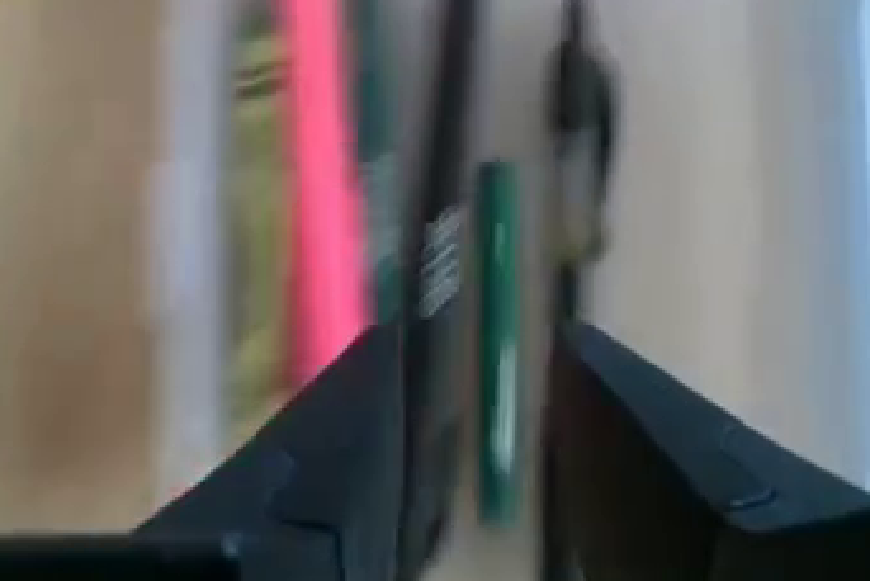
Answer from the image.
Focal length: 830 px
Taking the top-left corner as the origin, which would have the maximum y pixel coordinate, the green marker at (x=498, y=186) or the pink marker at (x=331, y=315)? The pink marker.
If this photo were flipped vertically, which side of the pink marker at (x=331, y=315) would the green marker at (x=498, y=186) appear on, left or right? Right.
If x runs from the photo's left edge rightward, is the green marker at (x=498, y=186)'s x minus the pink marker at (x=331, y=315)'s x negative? No.
